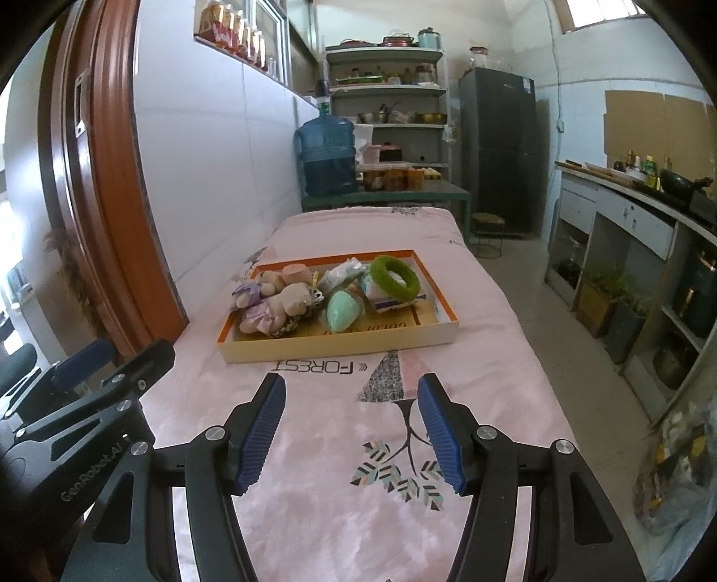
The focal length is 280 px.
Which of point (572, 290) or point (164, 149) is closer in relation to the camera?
point (164, 149)

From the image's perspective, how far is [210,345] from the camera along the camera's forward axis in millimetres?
362

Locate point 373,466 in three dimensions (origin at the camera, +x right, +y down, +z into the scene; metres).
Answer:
(0.017, 0.138, 0.210)

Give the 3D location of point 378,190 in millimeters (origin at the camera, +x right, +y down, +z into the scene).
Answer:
(120, -556, 1238)

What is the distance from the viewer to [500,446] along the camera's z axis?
0.067 m

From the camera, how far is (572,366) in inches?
34.58

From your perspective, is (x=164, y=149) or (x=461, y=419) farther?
(x=164, y=149)

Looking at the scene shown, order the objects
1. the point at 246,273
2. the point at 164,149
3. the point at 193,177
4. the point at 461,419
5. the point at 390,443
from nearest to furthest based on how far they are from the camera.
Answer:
1. the point at 461,419
2. the point at 390,443
3. the point at 164,149
4. the point at 193,177
5. the point at 246,273

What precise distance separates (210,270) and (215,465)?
529 millimetres

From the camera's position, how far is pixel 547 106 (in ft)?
4.712

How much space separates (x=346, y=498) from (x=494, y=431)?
168 mm

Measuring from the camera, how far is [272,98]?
2.540ft

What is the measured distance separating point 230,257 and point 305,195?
0.812 m

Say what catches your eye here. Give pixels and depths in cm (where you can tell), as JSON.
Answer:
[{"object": "green ring", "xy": [395, 278]}, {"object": "pink tabletop", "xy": [313, 514], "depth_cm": 17.2}, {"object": "shallow box", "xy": [340, 342], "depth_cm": 31.8}, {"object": "green egg", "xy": [342, 309], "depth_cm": 35.0}]

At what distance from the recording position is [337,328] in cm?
34.7

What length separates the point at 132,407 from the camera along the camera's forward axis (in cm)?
7.1

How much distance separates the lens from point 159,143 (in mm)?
311

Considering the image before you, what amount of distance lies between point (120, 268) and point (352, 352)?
34.5 cm
